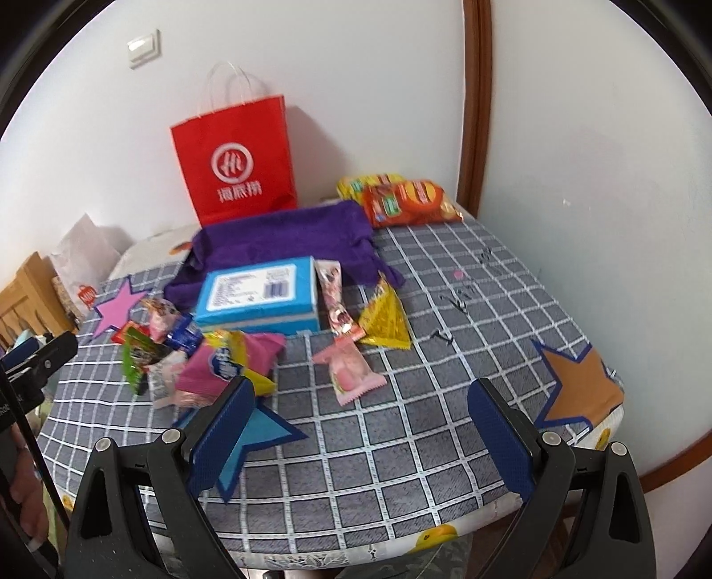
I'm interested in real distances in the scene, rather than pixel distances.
Q1. What's the straight distance from point (189, 200) over to point (476, 459)?
A1. 766 mm

Q2. Which is the more distant of point (476, 459) and point (554, 362)?
A2. point (554, 362)

Q3. Under 760 mm from the camera, point (369, 278)? (Y/N)
A3. Y

Q4. Distance of point (243, 191) from the lens?
A4. 491 mm

Q5. Determine whether point (189, 200) is located at a distance greater than 300 mm from the camera. (Y/N)
A5. Y

Q6. What's the camera depth reading for point (413, 420)?
A6. 252 mm

Q7. Could you estimate how far point (587, 361) is from the camera?
A7. 274 mm

